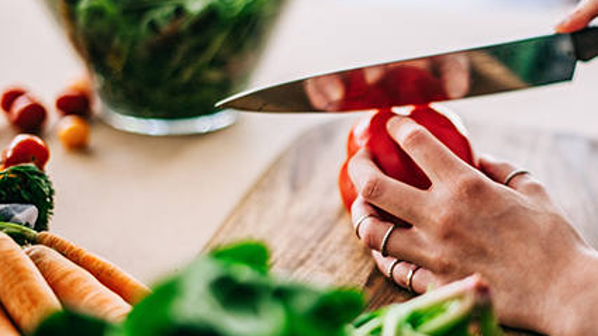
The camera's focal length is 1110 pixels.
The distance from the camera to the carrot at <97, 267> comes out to 704 millimetres.
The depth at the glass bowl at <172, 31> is 848 millimetres.
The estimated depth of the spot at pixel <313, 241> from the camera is 791 millimetres.
